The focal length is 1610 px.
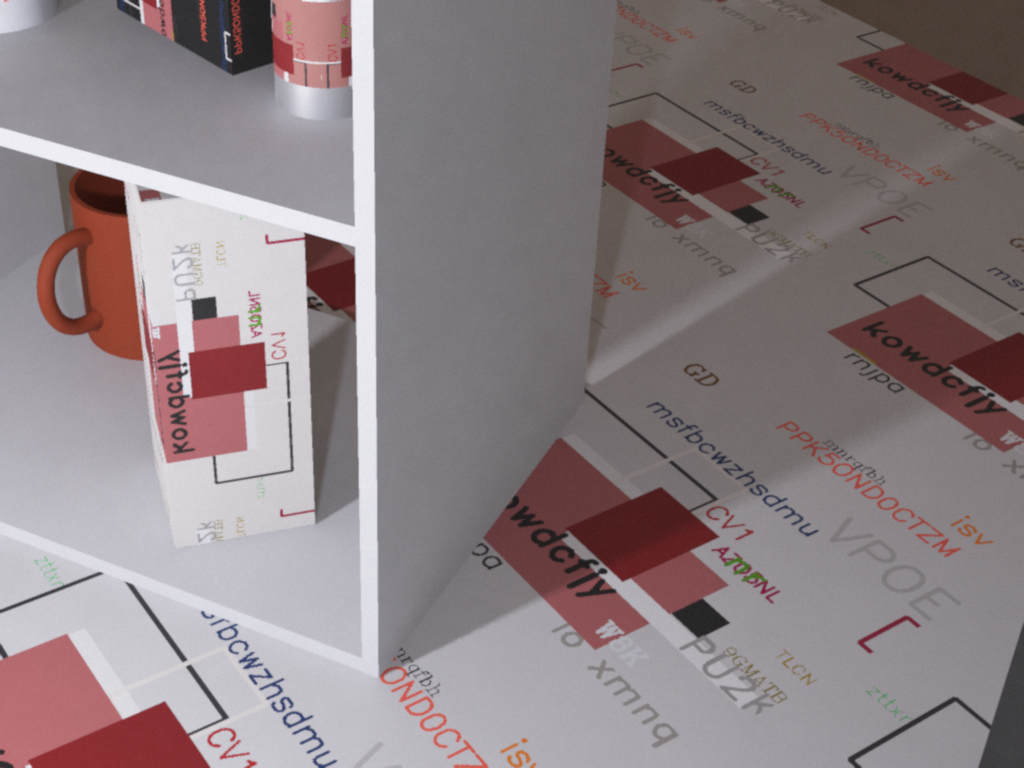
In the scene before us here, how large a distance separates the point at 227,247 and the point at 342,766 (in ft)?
0.78

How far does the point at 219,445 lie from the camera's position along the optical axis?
2.584 ft

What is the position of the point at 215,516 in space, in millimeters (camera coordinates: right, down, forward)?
(-149, 67, 812)

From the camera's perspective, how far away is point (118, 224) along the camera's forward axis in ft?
2.94

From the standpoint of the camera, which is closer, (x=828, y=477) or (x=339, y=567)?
(x=339, y=567)

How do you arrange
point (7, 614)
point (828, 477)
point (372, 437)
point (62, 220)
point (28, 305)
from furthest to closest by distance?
1. point (62, 220)
2. point (28, 305)
3. point (828, 477)
4. point (7, 614)
5. point (372, 437)

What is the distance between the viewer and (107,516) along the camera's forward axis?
0.83 m

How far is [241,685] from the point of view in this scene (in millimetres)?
755

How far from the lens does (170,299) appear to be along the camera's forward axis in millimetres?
732

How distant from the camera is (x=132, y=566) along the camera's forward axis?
0.81 meters

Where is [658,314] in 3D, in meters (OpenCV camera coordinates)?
(0.093, -0.044, 1.030)

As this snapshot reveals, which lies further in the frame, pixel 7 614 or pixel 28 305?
pixel 28 305

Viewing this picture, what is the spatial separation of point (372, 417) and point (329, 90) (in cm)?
14.2

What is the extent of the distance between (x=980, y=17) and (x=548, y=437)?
99.79 inches

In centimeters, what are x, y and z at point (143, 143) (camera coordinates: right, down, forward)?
(-15.4, -10.0, 67.3)

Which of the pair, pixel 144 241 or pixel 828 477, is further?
pixel 828 477

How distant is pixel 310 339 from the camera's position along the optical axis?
0.97 m

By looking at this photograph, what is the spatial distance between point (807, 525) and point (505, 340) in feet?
0.67

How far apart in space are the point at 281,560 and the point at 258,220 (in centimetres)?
18.5

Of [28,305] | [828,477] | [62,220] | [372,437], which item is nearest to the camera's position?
[372,437]

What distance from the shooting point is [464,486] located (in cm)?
79.8

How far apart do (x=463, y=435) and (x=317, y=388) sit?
0.18 m

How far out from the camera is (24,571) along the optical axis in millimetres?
811
